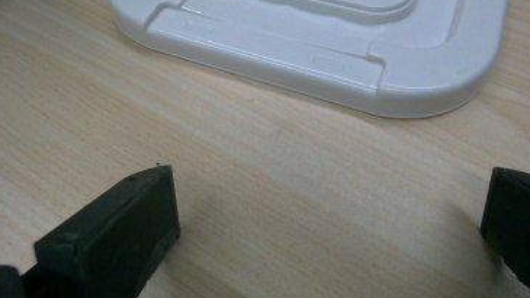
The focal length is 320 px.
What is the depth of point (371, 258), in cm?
9.3
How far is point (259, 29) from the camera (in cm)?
12.3
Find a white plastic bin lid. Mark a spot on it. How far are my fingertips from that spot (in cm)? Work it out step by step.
Where the fingertips would meet: pixel (326, 173), depth ≈ 11.2 cm
White plastic bin lid: pixel (382, 47), depth ≈ 11.4 cm
Forward = object depth - fingertip depth = 11.4 - 11.2 = 0.2 cm
Right of the fingertips ≈ 2.1 cm
Down from the fingertips ≈ -4.6 cm
Straight-line distance = sqrt(forward^2 + right^2 + down^2) = sqrt(0.2^2 + 2.1^2 + (-4.6)^2) = 5.1 cm
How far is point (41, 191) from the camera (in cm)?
10.3
